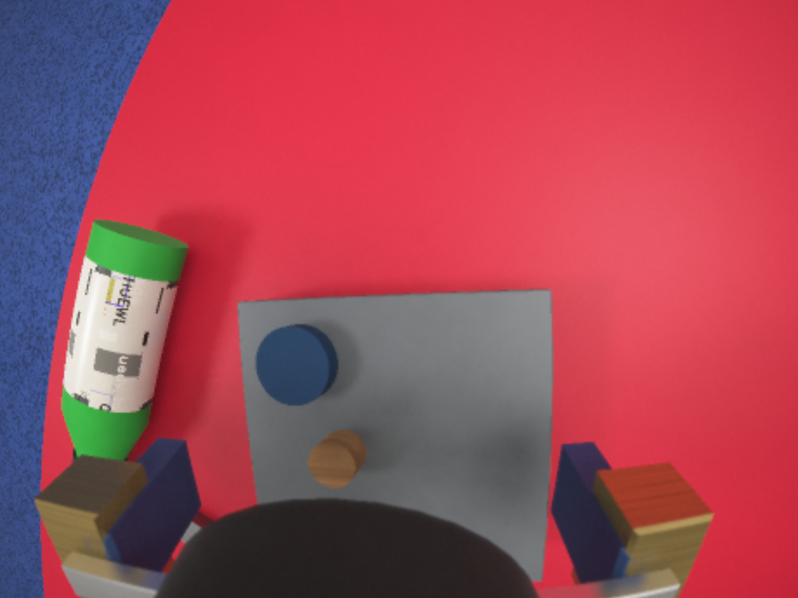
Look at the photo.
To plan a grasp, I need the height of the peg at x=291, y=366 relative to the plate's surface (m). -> About 0.01 m.
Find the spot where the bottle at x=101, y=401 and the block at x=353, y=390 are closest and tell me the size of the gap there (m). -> About 0.04 m.
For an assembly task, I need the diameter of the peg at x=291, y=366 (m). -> About 0.03 m.
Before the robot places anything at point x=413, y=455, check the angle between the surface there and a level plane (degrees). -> About 0°.
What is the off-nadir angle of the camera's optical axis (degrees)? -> About 11°.
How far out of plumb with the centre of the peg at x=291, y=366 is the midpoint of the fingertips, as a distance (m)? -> About 0.04 m.
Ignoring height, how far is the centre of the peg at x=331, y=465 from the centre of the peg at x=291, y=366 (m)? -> About 0.04 m.
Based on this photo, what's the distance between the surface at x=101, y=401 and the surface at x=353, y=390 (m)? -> About 0.11 m.
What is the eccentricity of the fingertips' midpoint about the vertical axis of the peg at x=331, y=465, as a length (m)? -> About 0.02 m.
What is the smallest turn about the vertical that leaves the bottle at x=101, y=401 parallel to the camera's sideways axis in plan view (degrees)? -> About 70°.
